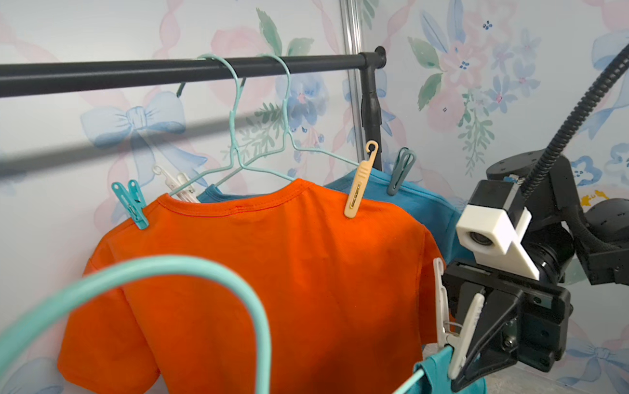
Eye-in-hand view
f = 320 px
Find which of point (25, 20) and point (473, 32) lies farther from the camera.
point (473, 32)
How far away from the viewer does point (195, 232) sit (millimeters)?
roughly 390 mm
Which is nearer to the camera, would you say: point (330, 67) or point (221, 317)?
point (221, 317)
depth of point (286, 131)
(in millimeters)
roughly 728 mm
